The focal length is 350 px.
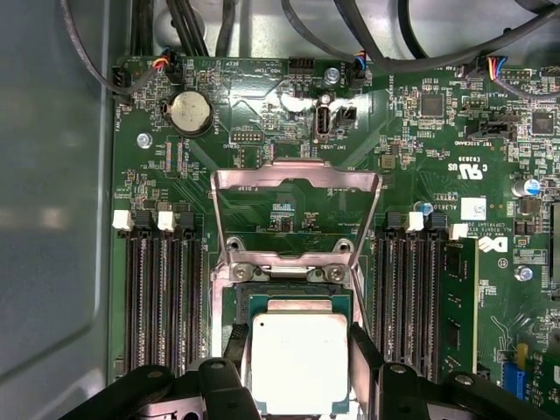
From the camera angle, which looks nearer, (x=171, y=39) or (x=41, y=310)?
(x=41, y=310)

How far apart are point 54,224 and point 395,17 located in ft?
0.649

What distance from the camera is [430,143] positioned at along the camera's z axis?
0.579 feet

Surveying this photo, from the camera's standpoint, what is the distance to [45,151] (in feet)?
0.417

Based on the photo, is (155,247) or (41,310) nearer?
(41,310)

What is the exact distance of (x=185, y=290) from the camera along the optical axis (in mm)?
172

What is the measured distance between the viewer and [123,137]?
6.89 inches

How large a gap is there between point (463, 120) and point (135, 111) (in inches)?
6.61

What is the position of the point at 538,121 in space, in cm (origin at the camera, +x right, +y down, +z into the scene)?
(13.4, -4.9, 17.6)

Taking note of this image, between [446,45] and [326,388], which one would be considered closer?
[326,388]

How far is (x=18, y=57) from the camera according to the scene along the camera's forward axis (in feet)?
0.367

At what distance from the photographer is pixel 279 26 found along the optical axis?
0.190m

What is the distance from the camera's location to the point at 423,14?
0.190m

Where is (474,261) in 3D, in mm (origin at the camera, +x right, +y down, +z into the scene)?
(82, 19, 144)

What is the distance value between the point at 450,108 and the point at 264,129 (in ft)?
0.314

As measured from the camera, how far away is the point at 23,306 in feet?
0.386

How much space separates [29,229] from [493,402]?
6.06 inches
